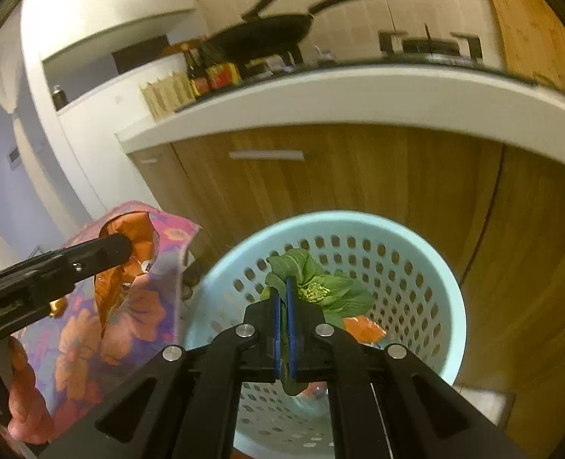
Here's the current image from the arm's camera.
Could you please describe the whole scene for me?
A kitchen is shown, with wood-grain cabinets under a pale curved countertop that has a dark pan above it. In front of them is a light container with many holes, and a leafy green item appears at its opening behind the dark gripper parts. On the left is a surface covered with a colorful floral cloth.
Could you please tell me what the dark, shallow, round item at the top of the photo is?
A frying pan
So how far away from us is pixel (349, 222) in this picture? Give it in cm.
Looks like 27.0 cm.
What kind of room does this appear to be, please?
A kitchen
what depth is pixel (451, 291) at
Give it in cm.
Roughly 15.9 cm from the viewpoint.
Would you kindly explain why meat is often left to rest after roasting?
Resting lets the juices settle back through the meat, so less is lost when it is sliced.
How far is it from the basket at (447, 285) over to pixel (459, 140)? Give it in cm.
It comes to 13.5 cm.
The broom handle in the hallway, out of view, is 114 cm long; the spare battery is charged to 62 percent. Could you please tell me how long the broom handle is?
114 cm
The basket at (447, 285) vs pixel (270, 204): is the first one farther from the camera?
Nope.
